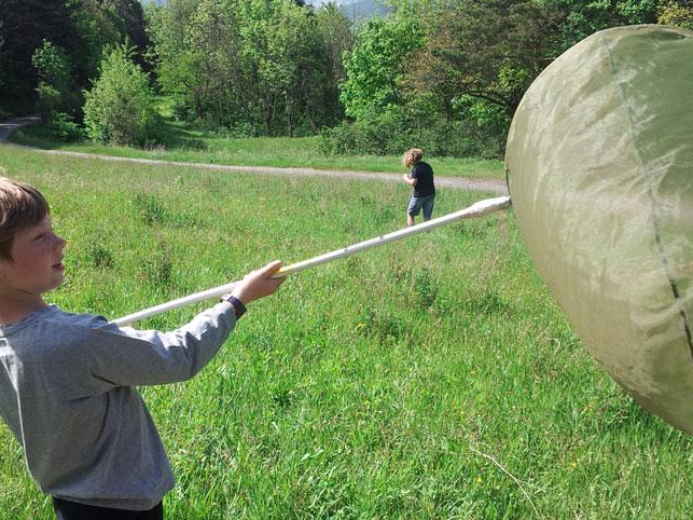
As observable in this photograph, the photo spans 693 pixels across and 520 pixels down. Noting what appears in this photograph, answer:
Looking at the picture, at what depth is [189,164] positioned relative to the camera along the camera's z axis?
2910 cm

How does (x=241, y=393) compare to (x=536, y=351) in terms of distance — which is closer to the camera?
(x=241, y=393)

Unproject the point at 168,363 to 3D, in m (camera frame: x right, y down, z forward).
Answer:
(-0.52, 0.30, 1.79)

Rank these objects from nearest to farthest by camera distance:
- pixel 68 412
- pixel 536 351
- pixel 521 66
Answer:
pixel 68 412
pixel 536 351
pixel 521 66

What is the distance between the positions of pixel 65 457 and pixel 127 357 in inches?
15.3

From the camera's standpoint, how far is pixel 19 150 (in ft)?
97.8

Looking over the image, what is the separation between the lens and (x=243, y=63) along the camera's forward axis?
2376 inches

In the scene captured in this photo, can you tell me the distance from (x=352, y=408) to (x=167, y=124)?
2196 inches

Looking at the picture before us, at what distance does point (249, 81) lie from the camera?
60849 mm

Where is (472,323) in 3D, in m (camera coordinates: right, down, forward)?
(1.20, 0.61, 5.98)

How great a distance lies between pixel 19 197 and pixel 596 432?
3.65m

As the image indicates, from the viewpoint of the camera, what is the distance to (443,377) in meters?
4.75

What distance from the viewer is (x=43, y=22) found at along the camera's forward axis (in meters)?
52.4

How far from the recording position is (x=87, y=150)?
35560 mm

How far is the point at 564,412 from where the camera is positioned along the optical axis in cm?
427

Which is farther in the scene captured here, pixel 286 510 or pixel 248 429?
pixel 248 429

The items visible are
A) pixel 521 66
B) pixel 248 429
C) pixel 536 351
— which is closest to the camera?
pixel 248 429

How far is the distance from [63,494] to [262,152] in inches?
1521

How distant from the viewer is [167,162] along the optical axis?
3046 cm

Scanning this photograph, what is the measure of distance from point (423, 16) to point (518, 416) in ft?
145

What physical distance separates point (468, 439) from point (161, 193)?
1131 centimetres

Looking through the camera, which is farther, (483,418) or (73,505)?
(483,418)

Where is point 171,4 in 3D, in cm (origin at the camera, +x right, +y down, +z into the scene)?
(-1871, -2713, 6832)
